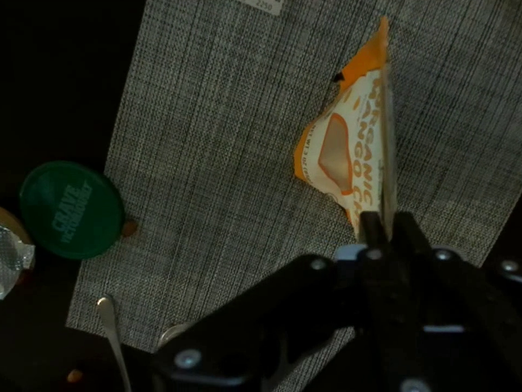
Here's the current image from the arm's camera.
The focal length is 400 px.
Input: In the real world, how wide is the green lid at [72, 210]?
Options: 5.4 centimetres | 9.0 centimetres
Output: 9.0 centimetres
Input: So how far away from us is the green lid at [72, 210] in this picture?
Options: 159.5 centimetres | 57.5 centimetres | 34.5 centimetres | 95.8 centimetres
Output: 34.5 centimetres
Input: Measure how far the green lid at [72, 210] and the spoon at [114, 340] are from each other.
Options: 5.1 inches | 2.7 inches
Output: 5.1 inches
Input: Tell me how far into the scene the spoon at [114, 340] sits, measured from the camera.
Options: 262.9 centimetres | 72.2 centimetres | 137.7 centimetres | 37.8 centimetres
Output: 37.8 centimetres
